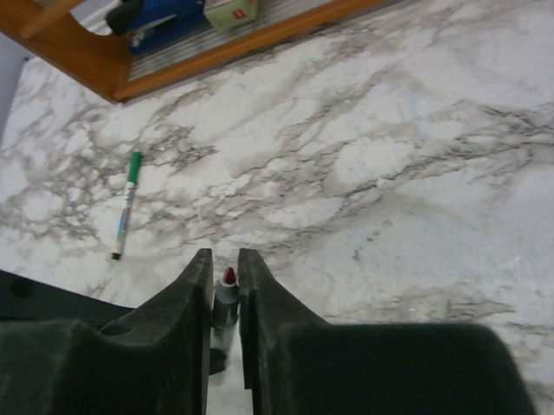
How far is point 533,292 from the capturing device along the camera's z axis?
0.26 metres

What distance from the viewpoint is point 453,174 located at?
302 mm

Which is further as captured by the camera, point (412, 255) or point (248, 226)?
point (248, 226)

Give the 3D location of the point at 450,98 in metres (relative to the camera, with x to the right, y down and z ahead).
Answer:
(0.142, -0.089, 0.321)

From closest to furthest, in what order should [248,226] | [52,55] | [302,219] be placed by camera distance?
[302,219] < [248,226] < [52,55]

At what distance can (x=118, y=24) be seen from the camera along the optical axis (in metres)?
0.49

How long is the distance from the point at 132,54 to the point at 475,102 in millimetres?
469

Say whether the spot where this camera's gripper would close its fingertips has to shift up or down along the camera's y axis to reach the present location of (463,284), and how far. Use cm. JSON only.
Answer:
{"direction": "down", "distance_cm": 3.5}

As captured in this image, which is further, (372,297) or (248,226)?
(248,226)

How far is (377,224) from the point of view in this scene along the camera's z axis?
1.038 feet

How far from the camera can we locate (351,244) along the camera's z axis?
0.32 metres

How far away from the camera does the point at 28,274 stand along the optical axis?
0.53 m

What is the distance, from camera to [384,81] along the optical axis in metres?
0.35

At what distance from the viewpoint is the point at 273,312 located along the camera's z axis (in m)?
0.08

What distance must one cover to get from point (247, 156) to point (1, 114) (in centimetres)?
66.7

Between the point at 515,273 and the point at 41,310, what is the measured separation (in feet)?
0.92

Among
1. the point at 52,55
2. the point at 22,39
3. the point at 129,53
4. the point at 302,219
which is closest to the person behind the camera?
the point at 302,219

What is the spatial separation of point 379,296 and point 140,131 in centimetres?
37.7

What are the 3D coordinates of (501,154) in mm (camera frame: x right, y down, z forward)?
(165, -39, 291)

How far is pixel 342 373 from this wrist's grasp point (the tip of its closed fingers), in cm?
11.9

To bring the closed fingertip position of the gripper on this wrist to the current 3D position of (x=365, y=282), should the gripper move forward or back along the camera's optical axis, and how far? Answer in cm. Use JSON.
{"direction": "forward", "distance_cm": 15.8}

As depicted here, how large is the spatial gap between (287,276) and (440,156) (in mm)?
161

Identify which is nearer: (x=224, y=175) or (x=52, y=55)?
(x=224, y=175)

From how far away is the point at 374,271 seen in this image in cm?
30.6

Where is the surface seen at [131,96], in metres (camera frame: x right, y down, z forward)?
(-0.215, -0.164, 0.537)

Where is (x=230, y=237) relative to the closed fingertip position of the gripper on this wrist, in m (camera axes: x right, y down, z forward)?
(-0.028, 0.011, 0.231)

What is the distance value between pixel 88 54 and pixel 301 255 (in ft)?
1.32
